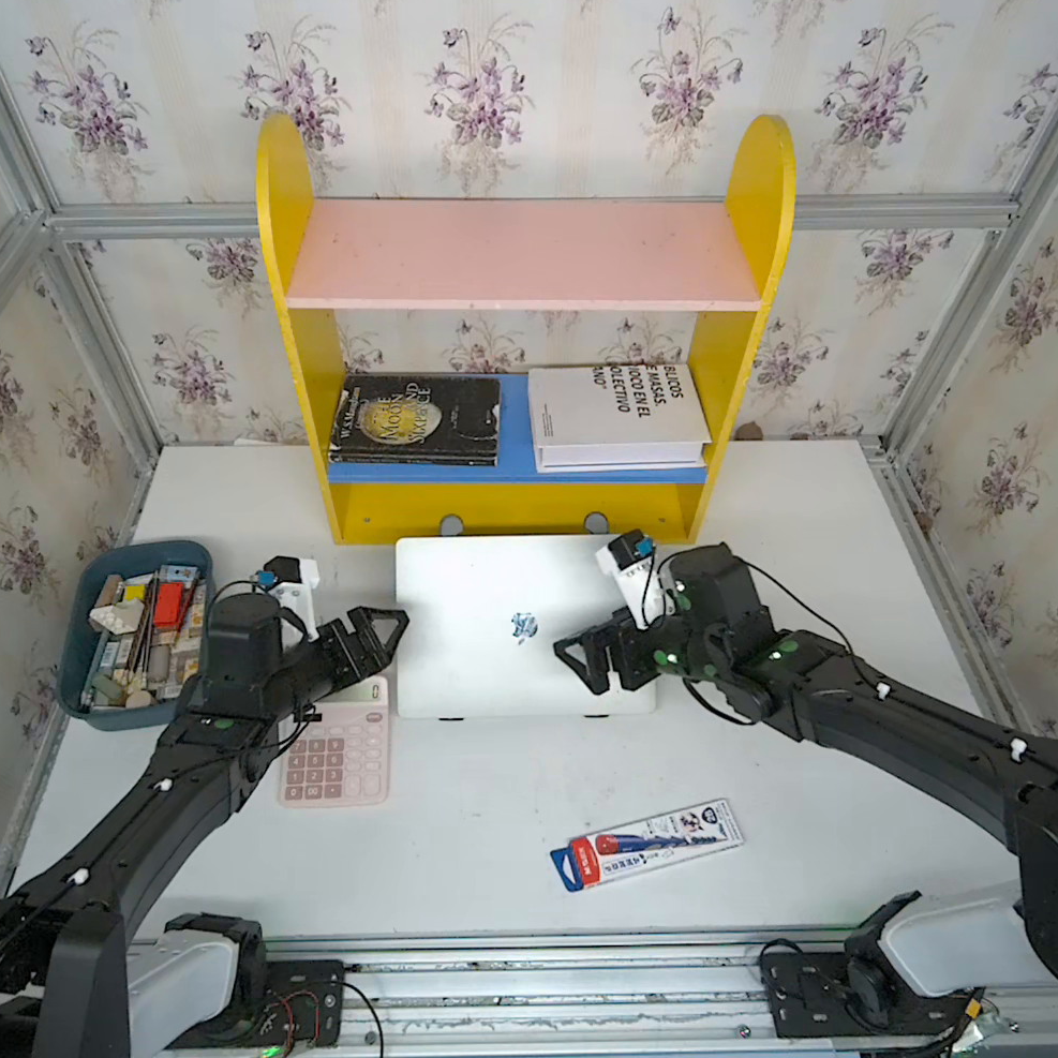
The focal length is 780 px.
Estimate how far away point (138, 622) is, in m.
0.985
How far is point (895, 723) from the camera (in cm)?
53.8
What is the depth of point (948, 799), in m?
0.515
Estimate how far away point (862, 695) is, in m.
0.570
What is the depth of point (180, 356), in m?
1.156
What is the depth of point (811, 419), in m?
1.263
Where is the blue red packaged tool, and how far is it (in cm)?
(671, 837), 83.6 cm
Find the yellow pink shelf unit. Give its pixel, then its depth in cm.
(489, 363), 117.5 cm
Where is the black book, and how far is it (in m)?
(382, 418), 1.042 m
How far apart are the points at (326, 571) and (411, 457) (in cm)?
21.2
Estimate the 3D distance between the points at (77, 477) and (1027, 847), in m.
1.111
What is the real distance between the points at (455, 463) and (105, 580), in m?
0.478
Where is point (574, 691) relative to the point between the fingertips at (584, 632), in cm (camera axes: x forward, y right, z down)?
3.1, -0.9, 7.1
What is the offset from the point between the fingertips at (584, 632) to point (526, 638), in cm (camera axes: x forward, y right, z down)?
6.2, -6.1, 1.6
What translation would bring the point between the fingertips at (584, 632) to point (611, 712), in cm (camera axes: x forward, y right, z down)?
7.8, 4.1, 10.6
